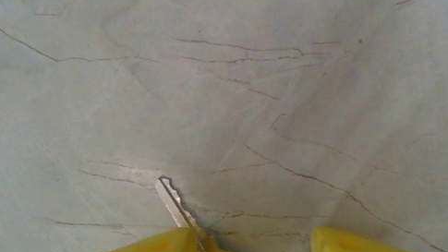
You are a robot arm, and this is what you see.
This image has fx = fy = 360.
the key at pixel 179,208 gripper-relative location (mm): left by 20, up by 4 and forward by 10
